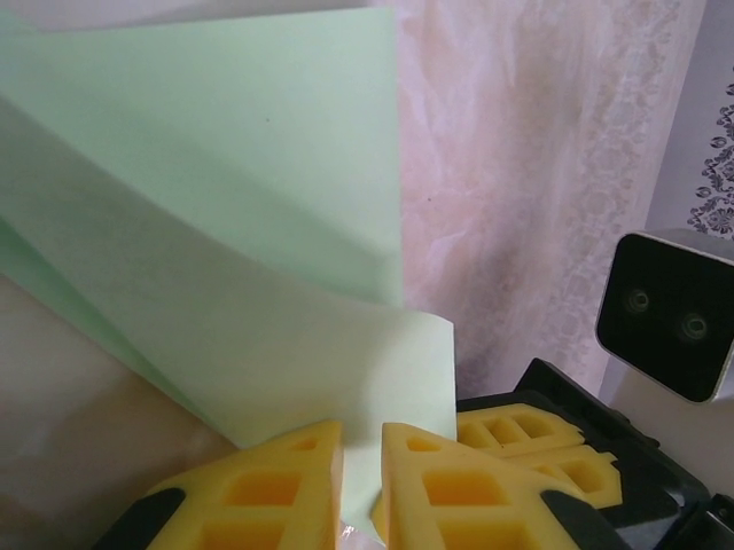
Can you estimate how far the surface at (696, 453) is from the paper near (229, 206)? 5.6 inches
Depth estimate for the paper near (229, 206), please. 2.8 inches
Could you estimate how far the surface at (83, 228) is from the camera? 2.2 inches
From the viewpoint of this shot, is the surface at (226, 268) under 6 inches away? Yes
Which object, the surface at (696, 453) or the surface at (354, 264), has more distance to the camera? The surface at (696, 453)
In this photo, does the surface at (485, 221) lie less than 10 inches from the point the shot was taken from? Yes
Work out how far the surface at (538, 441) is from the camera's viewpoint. 4.6 inches
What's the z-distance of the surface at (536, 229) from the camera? 7.7 inches
